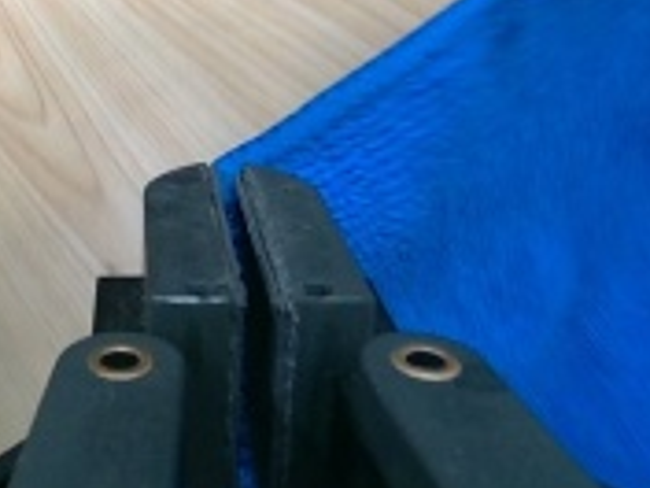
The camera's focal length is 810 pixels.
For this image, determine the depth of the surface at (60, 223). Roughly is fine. 23 centimeters
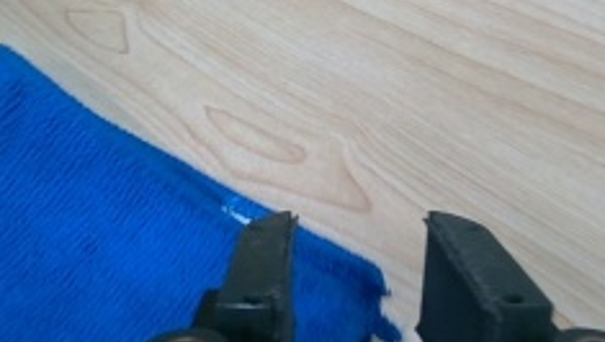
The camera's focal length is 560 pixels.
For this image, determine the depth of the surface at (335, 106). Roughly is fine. 18 centimeters
